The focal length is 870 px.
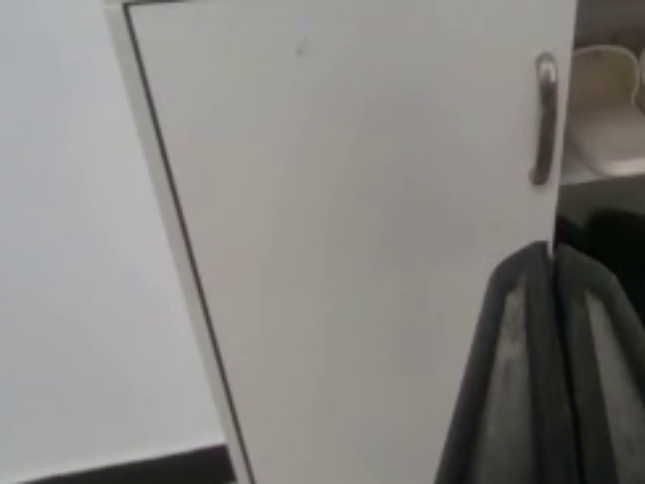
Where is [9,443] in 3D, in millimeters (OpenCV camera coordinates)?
(-361, 238, 1083)

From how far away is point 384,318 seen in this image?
632 millimetres

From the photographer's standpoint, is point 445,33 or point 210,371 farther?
point 210,371

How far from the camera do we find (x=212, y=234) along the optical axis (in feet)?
1.840

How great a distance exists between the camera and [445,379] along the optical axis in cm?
68.5

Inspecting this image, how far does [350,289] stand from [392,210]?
7.1 centimetres

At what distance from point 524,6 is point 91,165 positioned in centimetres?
50.0

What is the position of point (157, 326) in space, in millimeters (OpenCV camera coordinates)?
(-177, 95, 1002)

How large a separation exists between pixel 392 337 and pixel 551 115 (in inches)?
8.21

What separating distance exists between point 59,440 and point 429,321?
61.9 cm

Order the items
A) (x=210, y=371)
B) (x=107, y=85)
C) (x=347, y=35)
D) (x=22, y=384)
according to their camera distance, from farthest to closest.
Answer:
(x=22, y=384)
(x=107, y=85)
(x=210, y=371)
(x=347, y=35)

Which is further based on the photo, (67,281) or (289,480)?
(67,281)

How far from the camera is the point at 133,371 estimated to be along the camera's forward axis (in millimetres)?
1041

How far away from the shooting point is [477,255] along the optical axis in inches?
23.94

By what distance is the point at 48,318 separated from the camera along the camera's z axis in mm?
976

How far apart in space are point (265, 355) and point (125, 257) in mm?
352

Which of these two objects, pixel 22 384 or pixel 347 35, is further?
pixel 22 384

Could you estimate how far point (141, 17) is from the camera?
473 millimetres

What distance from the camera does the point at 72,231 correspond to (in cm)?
91.4

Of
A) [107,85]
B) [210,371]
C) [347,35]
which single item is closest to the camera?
[347,35]

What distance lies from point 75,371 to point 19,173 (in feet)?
0.859

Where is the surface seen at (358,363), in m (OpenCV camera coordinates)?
(0.028, 0.092, 0.657)

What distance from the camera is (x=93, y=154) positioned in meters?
0.866
